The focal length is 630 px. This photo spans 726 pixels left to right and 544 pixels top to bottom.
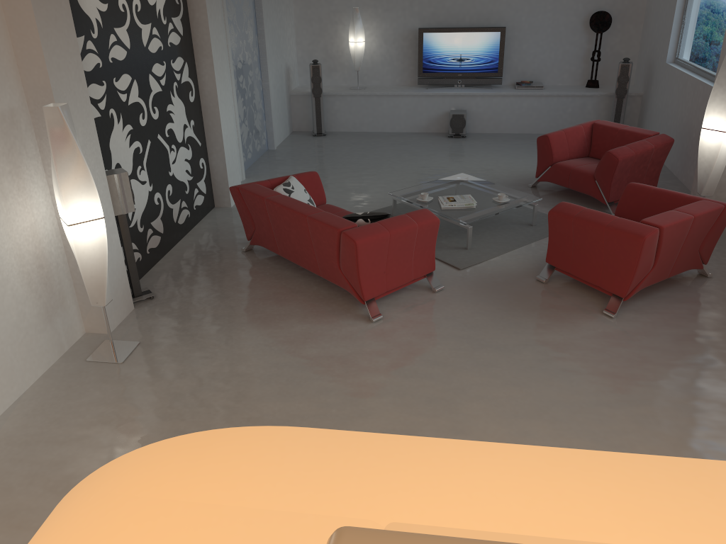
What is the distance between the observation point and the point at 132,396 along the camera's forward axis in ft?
13.5

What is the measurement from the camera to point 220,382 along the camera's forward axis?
4216 millimetres

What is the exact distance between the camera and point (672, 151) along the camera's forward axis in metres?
8.09

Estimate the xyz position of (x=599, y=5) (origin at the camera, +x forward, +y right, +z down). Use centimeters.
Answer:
(964, 363, -409)

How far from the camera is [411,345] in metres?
4.57

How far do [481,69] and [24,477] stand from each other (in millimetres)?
8778

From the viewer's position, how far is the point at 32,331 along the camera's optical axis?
4231 mm

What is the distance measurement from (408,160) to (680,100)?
3.53 metres

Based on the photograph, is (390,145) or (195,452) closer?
(195,452)

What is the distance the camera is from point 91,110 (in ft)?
14.6

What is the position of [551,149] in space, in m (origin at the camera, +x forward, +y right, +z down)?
(7.23, 2.17, -1.41)

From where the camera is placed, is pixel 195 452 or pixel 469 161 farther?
pixel 469 161

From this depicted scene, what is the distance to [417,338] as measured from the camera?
4.64 m

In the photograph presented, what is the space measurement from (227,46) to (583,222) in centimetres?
480

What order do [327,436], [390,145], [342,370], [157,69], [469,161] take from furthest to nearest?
[390,145]
[469,161]
[157,69]
[342,370]
[327,436]

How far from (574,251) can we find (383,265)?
1.59 metres

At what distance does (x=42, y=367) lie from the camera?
14.3 feet

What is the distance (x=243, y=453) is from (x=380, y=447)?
0.24 meters

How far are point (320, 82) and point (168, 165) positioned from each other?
4.40 meters

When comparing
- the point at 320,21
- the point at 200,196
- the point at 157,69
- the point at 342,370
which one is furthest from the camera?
the point at 320,21

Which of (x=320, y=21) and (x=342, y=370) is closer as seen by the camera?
(x=342, y=370)

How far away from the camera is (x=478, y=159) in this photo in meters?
8.83

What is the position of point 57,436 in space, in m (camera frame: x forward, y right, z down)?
(3.77, -1.83, 0.99)
